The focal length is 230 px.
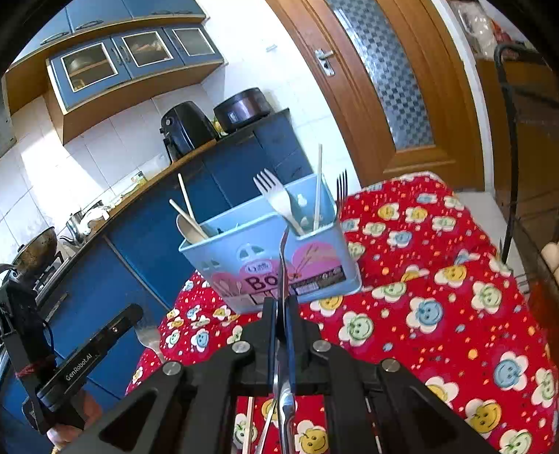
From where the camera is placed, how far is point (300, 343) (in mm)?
77

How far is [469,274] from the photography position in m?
0.17

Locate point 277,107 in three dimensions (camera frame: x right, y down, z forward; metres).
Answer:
(-0.011, -0.789, 1.337)

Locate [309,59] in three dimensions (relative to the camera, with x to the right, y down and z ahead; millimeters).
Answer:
(169, -966, 1022)

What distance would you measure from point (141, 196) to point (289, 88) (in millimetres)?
1098

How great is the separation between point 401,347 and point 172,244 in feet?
2.34

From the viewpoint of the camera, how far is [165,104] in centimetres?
117.8

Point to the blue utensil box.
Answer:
(277, 263)

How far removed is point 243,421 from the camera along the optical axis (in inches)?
6.38

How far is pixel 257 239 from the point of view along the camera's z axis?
0.743ft

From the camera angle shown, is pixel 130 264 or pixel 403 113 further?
pixel 403 113

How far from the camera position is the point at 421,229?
28.1 cm

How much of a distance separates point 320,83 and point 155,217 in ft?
3.64

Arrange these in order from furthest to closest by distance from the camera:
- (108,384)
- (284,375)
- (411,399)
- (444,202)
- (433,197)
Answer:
1. (108,384)
2. (433,197)
3. (444,202)
4. (284,375)
5. (411,399)

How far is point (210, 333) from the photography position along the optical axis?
28.7 cm

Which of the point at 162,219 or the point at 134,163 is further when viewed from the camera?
the point at 134,163

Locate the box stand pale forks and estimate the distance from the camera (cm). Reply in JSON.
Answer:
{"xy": [277, 200], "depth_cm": 26.3}

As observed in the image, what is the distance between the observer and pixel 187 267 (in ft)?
2.39

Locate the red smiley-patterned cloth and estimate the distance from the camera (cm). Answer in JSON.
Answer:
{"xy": [442, 321], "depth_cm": 15.8}

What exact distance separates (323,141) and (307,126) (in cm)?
14.3
